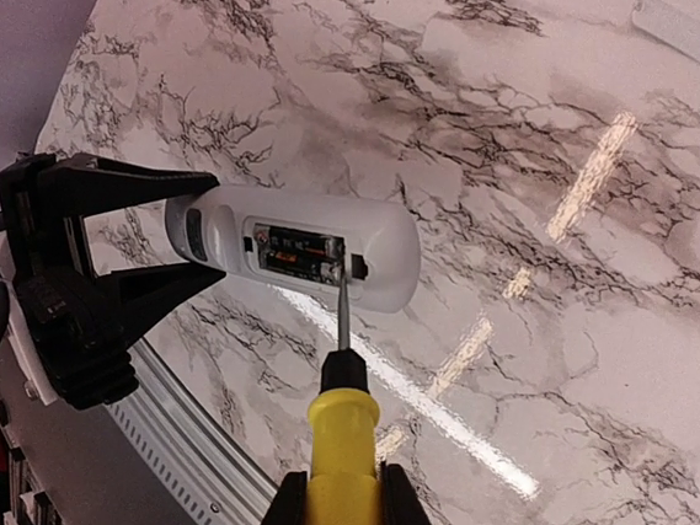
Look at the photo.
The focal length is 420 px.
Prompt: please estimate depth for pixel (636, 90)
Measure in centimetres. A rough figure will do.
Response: 20 cm

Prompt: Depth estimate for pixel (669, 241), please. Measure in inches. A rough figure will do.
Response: 8 in

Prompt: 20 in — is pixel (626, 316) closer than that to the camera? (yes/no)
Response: yes

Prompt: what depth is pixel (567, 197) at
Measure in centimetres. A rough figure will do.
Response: 22 cm

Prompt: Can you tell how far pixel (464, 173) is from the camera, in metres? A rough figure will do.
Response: 0.25 m

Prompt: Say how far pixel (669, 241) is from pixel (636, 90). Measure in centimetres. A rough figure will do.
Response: 9 cm

